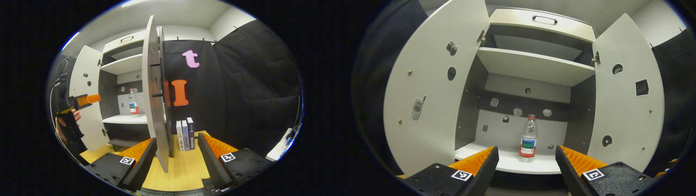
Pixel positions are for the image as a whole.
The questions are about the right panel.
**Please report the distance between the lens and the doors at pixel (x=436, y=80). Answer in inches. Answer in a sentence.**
The camera is separated from the doors at pixel (x=436, y=80) by 9.0 in.

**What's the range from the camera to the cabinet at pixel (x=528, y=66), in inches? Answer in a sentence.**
The cabinet at pixel (x=528, y=66) has a depth from the camera of 17.6 in.

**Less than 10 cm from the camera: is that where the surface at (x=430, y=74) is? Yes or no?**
No.

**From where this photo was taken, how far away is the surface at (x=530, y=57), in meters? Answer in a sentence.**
The estimated depth of the surface at (x=530, y=57) from the camera is 0.379 m.

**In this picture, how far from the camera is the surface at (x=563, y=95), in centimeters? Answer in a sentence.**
The distance from the camera to the surface at (x=563, y=95) is 56.9 cm.

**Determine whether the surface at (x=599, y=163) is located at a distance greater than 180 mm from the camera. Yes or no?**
No.

